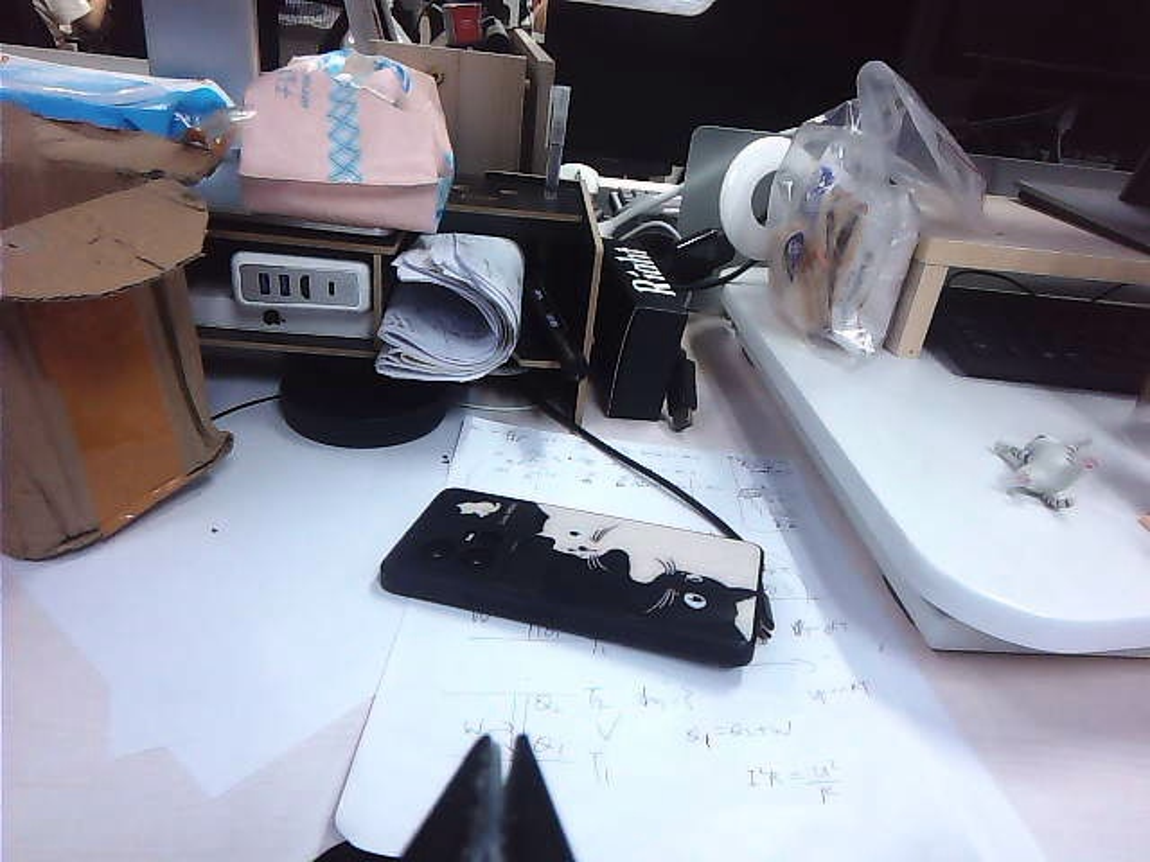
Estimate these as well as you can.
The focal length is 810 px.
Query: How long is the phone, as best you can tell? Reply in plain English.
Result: Roughly 170 mm at its longest.
